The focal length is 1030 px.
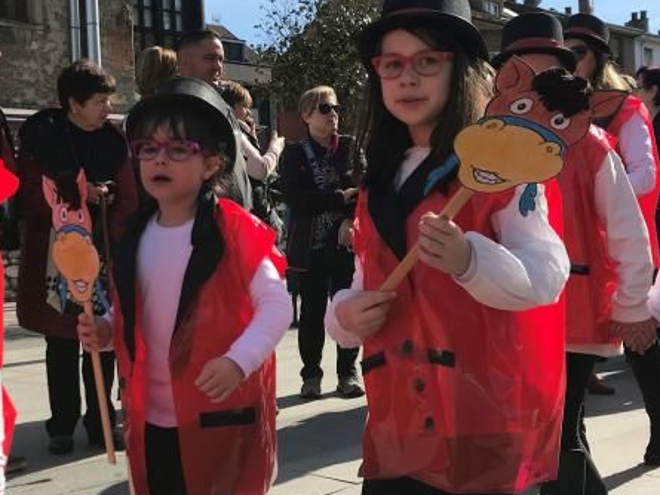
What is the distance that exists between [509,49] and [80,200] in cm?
152

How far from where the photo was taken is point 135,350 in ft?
9.31

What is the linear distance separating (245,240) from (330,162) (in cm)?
384

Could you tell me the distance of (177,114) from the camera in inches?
115

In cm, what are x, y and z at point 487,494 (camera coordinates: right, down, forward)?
(34, 54, 227)

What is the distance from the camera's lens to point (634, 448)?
5.23 m

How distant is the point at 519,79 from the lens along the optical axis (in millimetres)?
2255

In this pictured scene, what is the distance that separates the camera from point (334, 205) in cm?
655

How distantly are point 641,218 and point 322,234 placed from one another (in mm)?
3418

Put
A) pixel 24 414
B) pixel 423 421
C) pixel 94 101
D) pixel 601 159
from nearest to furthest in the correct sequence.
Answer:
pixel 423 421, pixel 601 159, pixel 94 101, pixel 24 414

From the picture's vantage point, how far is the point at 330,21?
21946mm

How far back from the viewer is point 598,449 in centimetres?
523

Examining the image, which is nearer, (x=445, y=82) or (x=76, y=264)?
(x=445, y=82)

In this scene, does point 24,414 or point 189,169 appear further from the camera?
point 24,414

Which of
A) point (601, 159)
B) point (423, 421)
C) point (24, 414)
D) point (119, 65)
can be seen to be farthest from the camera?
point (119, 65)

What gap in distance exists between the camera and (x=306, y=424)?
597 centimetres

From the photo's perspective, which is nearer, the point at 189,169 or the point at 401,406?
the point at 401,406

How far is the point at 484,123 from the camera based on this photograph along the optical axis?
2145mm

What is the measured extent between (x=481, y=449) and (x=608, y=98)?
75.2 inches

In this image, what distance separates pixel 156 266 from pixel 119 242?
18cm

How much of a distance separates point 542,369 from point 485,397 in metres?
0.18

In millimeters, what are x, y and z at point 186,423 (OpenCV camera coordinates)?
(-371, 453, 2697)

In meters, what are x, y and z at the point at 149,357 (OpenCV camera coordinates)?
(-0.49, 0.30, 2.84)
